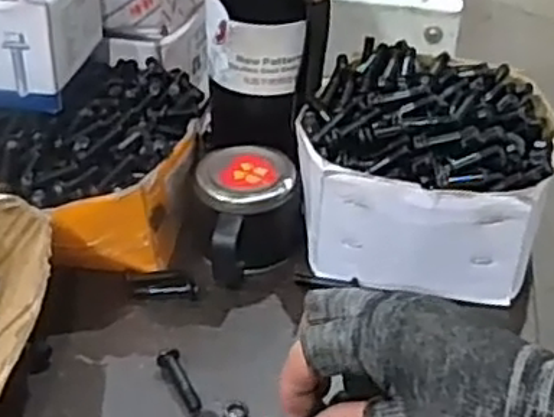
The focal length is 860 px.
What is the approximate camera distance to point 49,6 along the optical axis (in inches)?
18.70

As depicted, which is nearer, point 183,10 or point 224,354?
point 224,354

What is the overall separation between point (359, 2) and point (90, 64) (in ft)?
0.796

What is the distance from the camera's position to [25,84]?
50.2 centimetres

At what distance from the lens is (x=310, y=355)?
398mm

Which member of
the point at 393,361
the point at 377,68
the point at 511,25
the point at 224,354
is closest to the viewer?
the point at 393,361

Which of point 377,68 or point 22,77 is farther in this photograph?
point 377,68

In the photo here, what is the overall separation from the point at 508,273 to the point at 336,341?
14.8 centimetres

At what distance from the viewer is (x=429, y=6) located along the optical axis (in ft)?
2.260

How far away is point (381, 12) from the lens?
0.690 metres

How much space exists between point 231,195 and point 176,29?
153 millimetres

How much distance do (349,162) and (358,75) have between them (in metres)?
0.077

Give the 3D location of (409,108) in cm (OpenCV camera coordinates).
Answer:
(7.9, -6.0, 51.5)

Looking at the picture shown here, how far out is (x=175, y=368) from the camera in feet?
1.503

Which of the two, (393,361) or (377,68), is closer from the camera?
(393,361)

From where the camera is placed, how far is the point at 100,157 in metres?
0.501

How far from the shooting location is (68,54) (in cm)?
51.3

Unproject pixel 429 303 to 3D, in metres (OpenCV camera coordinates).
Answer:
(0.069, 0.043, 0.395)

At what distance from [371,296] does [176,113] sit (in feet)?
0.644

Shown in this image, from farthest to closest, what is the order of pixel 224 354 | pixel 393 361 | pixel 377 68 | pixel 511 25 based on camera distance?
1. pixel 511 25
2. pixel 377 68
3. pixel 224 354
4. pixel 393 361

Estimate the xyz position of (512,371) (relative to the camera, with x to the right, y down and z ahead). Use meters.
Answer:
(0.098, 0.068, 0.360)

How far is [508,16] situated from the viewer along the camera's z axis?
2.293 meters

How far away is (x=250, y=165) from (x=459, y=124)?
12.7 cm
